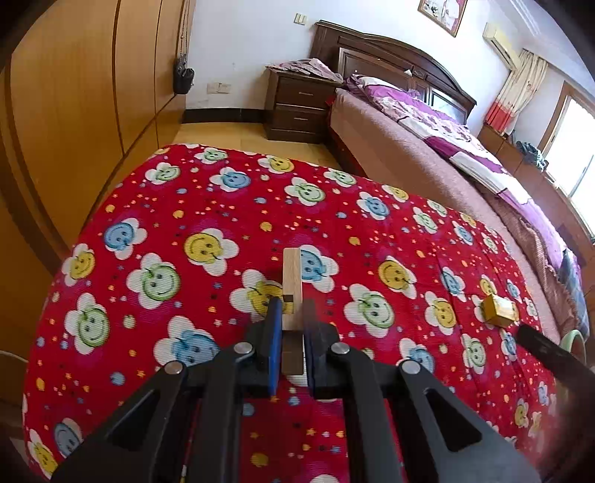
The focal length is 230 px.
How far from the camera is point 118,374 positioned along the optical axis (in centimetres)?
8.3

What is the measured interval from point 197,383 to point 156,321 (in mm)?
69

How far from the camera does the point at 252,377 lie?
6.7cm

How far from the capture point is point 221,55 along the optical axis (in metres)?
1.150

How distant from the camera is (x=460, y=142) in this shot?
3.778 feet

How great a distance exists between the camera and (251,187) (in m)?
0.207

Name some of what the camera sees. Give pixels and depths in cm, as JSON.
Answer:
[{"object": "little wooden stick", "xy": [293, 275], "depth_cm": 13.1}]

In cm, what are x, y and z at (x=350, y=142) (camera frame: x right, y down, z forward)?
(32.7, -60.3, 121.5)

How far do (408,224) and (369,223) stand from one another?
53 millimetres

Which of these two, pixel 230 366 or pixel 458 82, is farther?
pixel 458 82

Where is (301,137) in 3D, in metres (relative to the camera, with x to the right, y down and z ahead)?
(0.049, -0.780, 1.513)

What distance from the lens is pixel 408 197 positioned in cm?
26.2

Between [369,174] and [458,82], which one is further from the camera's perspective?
[458,82]

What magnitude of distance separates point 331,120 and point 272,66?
595 millimetres

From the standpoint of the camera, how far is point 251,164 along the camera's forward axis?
23.3cm

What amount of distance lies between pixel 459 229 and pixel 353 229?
17.7 centimetres

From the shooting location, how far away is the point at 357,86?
124.1 centimetres

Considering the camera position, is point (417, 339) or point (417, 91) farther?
point (417, 91)
